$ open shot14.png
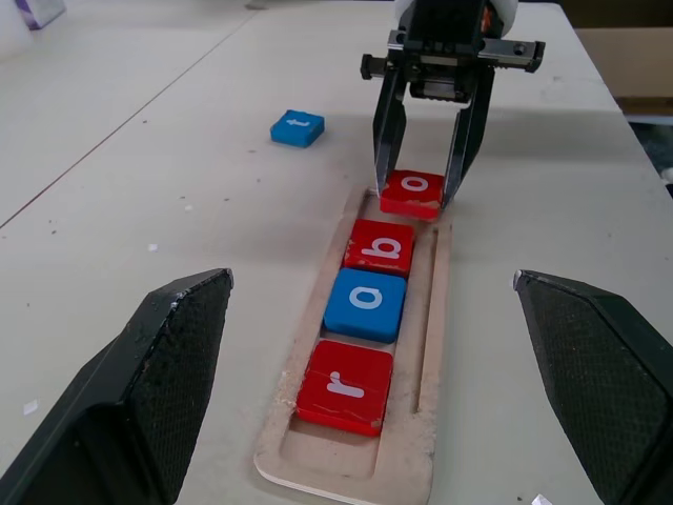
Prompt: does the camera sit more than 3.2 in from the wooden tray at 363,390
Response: yep

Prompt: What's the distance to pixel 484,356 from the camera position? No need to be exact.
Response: It's roughly 6 in from the lens.

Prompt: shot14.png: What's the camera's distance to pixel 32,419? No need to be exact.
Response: I'd say 6 in.

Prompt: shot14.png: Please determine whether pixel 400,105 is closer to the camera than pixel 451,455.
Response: nope

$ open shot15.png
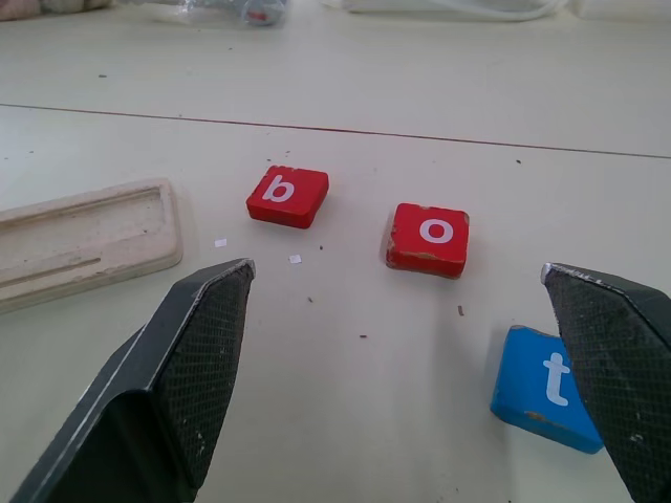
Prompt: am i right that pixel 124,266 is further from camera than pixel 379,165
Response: nope

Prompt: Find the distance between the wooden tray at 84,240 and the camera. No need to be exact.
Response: Looks like 6 in.

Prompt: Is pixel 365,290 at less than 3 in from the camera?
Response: nope

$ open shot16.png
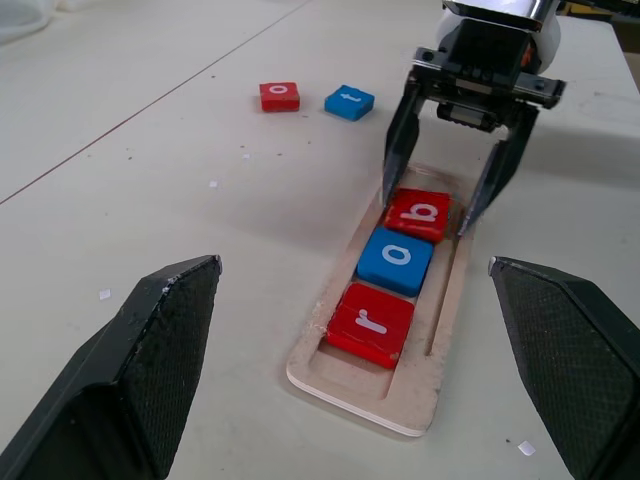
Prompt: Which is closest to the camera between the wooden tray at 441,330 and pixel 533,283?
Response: Pixel 533,283 is nearer the lens.

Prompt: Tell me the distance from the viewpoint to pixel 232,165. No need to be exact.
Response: About 10 in.

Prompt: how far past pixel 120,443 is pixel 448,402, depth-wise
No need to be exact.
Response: 3 in.

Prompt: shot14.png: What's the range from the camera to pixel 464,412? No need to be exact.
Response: 6 in, roughly.

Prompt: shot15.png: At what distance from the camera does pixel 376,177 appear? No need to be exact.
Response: Around 7 in.

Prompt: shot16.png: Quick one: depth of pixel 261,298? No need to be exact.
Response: Roughly 7 in.

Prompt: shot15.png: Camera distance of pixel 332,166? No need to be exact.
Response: The camera is 8 in from pixel 332,166.

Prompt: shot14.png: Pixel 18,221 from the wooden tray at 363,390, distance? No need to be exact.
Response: Looks like 8 in.

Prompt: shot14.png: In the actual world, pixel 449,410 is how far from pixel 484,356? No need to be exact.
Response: Straight line: 1 in.

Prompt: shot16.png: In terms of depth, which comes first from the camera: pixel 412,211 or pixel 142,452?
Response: Pixel 142,452.

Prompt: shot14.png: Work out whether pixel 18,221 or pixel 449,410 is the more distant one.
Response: Probably pixel 18,221.

